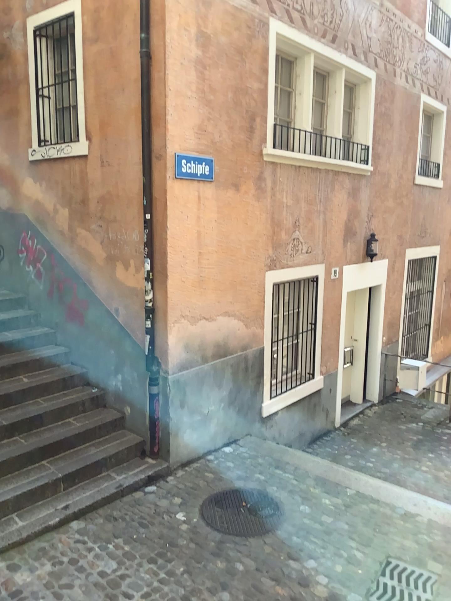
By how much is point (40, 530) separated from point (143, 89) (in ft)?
11.9

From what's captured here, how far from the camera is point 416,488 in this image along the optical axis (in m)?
4.59

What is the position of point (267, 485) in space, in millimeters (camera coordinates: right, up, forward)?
(379, -1716, 4574)

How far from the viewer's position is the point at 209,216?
4.80 m

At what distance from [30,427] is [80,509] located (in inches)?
37.6

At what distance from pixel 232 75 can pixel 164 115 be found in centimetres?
96

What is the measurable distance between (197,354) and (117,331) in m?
0.83

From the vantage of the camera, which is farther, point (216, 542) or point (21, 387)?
point (21, 387)

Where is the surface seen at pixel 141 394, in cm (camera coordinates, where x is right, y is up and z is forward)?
(-85, -95, 494)

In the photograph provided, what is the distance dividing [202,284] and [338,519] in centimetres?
239

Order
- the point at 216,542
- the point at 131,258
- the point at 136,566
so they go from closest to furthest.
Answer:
the point at 136,566
the point at 216,542
the point at 131,258

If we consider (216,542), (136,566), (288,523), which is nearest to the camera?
(136,566)

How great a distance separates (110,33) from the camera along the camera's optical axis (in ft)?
14.9

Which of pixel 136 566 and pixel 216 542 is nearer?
pixel 136 566

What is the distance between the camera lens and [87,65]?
4723mm

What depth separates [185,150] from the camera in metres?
4.55

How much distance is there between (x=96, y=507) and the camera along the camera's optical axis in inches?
163

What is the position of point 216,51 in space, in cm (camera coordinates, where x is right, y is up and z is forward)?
(-10, 227, 459)

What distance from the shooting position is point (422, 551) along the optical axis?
3.74m

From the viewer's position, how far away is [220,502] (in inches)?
169

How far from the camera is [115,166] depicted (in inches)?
184

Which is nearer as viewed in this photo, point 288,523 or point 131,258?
point 288,523

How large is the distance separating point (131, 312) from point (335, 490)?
251 cm
